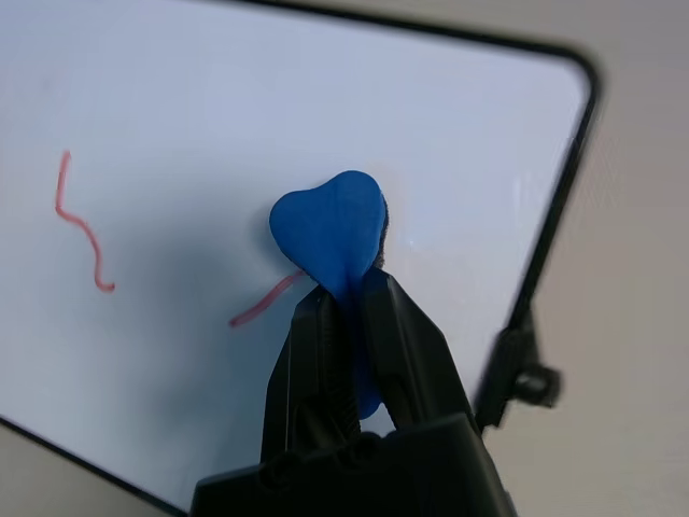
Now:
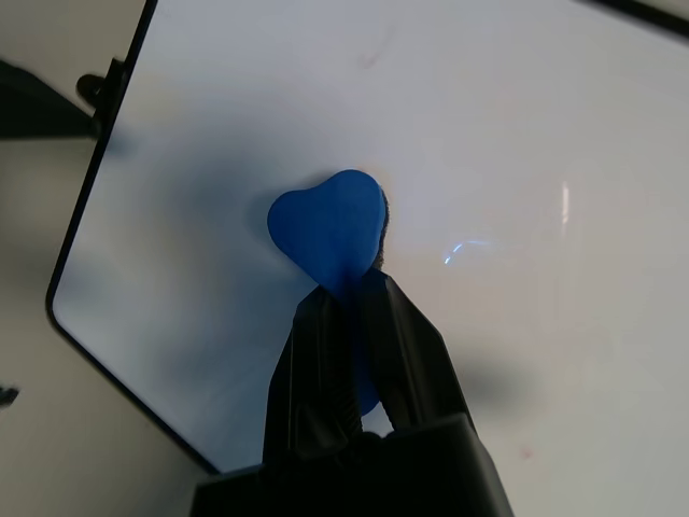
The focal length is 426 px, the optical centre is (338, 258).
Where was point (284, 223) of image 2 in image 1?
moved
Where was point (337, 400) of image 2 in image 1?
on the gripper
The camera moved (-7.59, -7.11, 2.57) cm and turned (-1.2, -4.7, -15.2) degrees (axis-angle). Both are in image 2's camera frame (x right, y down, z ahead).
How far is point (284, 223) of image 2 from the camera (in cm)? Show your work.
Match in image 1: it moved, so can't triangulate
Depth ≈ 12.7 cm
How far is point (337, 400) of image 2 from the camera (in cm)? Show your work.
Match in image 1: it moves with the camera, so can't triangulate
Depth ≈ 9.0 cm
